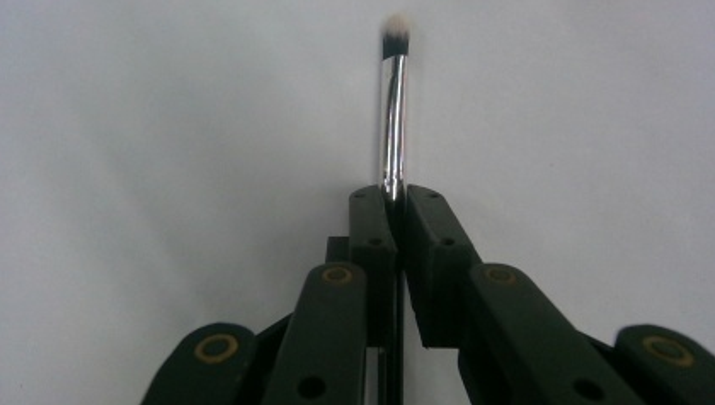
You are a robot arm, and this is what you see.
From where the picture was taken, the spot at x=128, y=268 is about 11.3cm away.
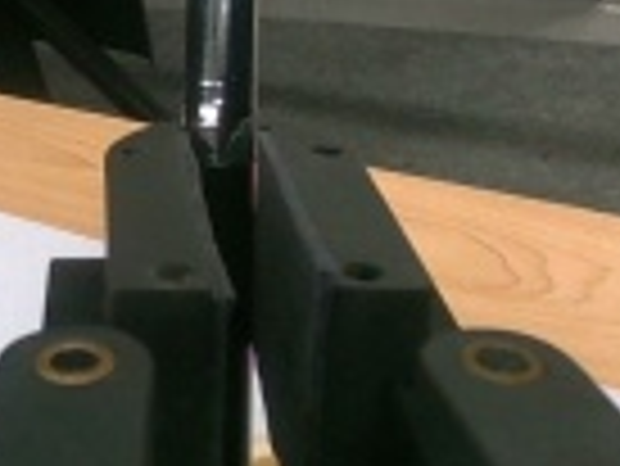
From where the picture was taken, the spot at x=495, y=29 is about 167.4cm away.
